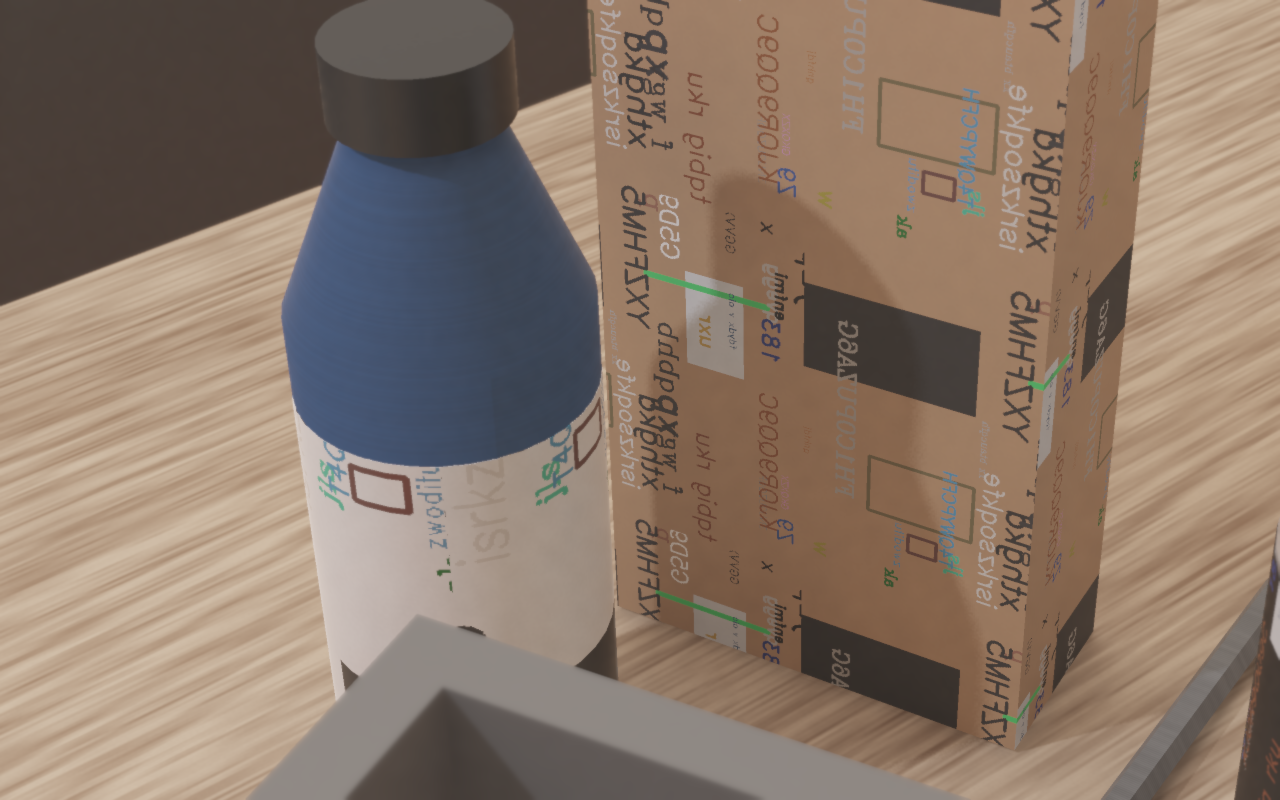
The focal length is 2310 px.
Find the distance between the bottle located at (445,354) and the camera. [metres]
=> 0.354 metres.
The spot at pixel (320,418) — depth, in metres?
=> 0.368 metres.
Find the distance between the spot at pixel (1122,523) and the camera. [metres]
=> 0.494 metres.
